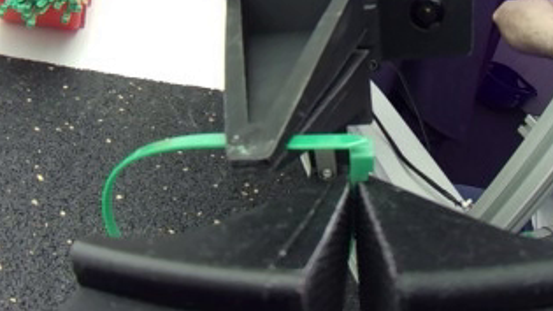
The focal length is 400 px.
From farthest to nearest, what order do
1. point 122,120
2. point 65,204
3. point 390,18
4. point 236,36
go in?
point 122,120
point 65,204
point 390,18
point 236,36

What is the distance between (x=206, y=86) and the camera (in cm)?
47.5

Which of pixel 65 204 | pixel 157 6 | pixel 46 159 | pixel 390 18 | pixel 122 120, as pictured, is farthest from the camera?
pixel 157 6

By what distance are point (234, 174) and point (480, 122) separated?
2986 mm

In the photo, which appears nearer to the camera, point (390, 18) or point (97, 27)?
point (390, 18)

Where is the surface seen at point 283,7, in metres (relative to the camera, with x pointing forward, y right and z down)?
(0.162, 0.002, -0.063)

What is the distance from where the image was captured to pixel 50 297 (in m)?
0.230

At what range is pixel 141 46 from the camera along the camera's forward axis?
502mm

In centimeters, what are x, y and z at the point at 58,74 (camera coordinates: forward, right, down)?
(38.9, -24.5, -7.5)

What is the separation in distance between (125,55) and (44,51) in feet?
0.358

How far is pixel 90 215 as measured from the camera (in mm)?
292

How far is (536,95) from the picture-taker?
298.0cm

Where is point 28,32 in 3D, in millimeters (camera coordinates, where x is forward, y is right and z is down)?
(430, -331, -136)

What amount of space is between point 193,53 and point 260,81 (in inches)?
16.69

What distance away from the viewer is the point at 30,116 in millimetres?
333

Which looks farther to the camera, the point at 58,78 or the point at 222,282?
the point at 58,78

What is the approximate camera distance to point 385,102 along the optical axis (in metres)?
0.611

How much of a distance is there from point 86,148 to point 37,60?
0.161 metres

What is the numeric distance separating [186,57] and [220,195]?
24.3cm

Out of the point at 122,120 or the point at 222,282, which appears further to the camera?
the point at 122,120

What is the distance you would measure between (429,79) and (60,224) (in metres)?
0.983

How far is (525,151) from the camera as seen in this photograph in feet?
0.680

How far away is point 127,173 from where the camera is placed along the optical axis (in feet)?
1.110
